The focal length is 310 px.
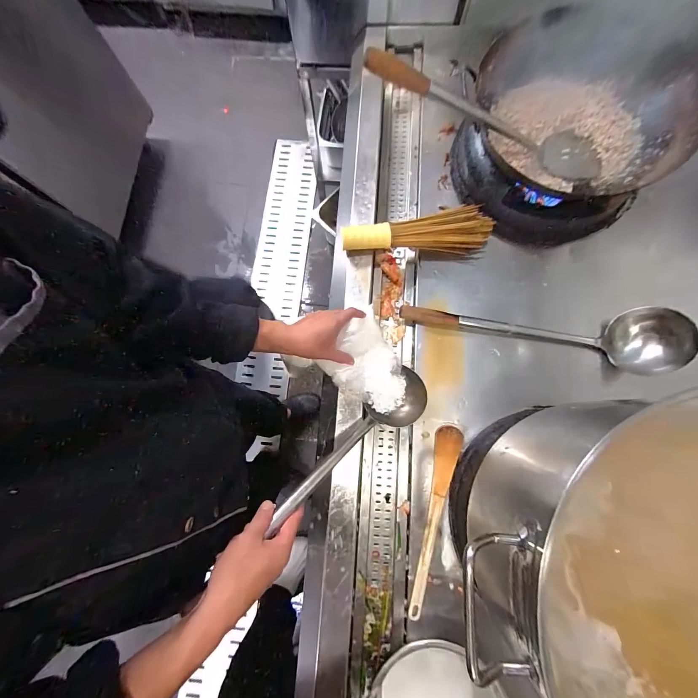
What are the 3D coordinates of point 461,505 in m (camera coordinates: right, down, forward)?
(0.189, 0.262, 0.512)

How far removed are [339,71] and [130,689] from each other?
1.295 m

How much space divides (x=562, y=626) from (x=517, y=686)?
44.5 centimetres

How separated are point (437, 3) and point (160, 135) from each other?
173.2cm

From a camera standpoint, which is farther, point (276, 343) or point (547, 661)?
point (276, 343)

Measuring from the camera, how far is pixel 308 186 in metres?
1.573

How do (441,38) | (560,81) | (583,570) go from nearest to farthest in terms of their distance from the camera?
(583,570)
(560,81)
(441,38)

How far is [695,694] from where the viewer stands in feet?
0.953

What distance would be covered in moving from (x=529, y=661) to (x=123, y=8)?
3116 mm

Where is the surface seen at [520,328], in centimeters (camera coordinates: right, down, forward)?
(34.9, -4.1, 62.1)

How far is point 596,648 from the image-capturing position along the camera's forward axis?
0.296 meters

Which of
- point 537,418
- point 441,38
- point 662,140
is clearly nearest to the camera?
point 537,418

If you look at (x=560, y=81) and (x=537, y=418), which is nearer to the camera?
(x=537, y=418)

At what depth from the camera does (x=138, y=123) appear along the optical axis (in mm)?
1412

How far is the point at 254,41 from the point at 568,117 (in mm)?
1935

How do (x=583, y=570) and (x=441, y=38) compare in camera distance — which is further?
(x=441, y=38)

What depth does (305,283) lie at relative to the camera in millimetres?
1468

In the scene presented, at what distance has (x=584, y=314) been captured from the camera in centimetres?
67.4

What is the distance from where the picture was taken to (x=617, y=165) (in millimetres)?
598

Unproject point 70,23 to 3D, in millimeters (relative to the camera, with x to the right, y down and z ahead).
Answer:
(-980, -1145, 1077)

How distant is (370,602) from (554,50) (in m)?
1.115

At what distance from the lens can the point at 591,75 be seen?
0.619 metres

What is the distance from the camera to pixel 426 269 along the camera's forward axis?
68.5 cm
